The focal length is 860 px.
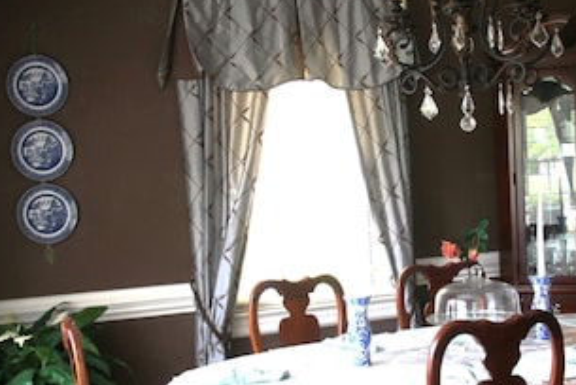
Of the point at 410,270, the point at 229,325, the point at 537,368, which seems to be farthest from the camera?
the point at 229,325

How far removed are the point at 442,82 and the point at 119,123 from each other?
1843 millimetres

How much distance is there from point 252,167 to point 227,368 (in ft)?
5.36

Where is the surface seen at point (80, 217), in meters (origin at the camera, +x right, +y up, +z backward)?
(-0.95, -0.12, -4.05)

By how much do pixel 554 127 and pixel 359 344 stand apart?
2.29 metres

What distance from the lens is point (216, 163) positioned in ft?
13.5

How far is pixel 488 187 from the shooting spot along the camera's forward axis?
4.74 metres

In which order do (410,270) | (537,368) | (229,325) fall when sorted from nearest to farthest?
(537,368) → (410,270) → (229,325)

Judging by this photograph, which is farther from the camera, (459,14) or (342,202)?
(342,202)

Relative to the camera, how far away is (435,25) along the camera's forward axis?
8.95 feet

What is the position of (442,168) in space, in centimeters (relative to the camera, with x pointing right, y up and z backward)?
(84, 13, -464)

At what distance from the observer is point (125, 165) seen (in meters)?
4.11

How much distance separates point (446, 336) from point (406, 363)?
0.66 m

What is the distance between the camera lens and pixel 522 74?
275 cm

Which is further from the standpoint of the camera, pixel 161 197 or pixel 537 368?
pixel 161 197

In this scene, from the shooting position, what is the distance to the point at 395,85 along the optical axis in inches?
173

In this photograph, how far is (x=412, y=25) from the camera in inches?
106

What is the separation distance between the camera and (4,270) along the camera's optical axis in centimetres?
396

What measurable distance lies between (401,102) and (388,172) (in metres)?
0.38

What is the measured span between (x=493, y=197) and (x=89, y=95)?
2.21 m

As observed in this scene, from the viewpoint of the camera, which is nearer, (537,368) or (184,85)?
(537,368)

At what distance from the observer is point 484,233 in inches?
175

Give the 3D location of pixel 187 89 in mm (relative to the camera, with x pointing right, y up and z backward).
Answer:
(-461, 477, -4115)
